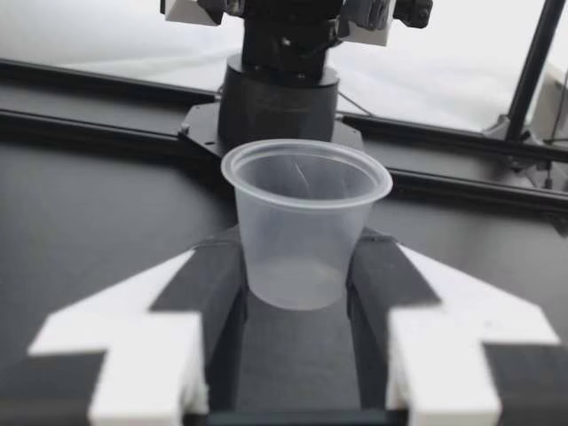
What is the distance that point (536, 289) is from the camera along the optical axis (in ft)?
1.504

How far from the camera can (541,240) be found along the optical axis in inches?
21.10

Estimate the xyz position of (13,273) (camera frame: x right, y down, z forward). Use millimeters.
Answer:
(-196, 44, 385)

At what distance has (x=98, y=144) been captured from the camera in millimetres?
583

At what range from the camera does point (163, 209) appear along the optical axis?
48.8 cm

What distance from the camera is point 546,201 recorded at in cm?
59.9

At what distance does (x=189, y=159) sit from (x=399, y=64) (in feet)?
1.462

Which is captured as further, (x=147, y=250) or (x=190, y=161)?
(x=190, y=161)

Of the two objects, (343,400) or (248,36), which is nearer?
(343,400)

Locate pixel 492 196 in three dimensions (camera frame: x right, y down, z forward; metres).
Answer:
(0.200, -0.014, 0.596)

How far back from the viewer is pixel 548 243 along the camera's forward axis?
53.2cm

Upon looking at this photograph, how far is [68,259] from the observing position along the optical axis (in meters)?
0.408

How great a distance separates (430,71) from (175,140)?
0.467m

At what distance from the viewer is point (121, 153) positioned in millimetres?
573

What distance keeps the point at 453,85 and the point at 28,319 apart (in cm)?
71.3

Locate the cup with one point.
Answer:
[306, 221]

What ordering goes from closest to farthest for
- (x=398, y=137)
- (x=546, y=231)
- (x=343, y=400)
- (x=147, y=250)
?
1. (x=343, y=400)
2. (x=147, y=250)
3. (x=546, y=231)
4. (x=398, y=137)

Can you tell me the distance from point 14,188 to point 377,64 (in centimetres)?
59.7
